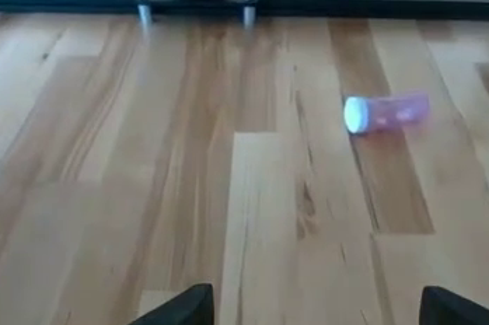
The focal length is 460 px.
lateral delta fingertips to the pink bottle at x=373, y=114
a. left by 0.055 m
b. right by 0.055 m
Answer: b.
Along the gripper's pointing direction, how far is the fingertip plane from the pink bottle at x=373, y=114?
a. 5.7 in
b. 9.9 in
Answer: b.
